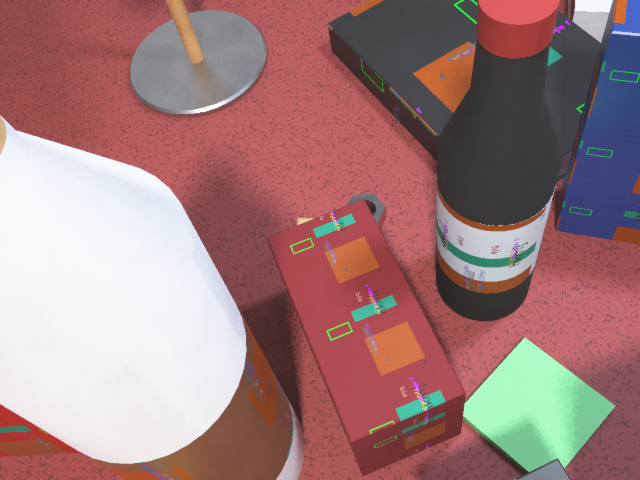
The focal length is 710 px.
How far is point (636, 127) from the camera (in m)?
0.371
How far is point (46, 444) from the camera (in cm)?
42.2
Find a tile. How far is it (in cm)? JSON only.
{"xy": [535, 409], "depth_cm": 40.9}
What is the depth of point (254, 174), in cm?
53.3
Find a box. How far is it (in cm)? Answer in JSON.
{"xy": [369, 337], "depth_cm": 37.2}
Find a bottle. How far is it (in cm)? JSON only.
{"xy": [498, 164], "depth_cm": 31.9}
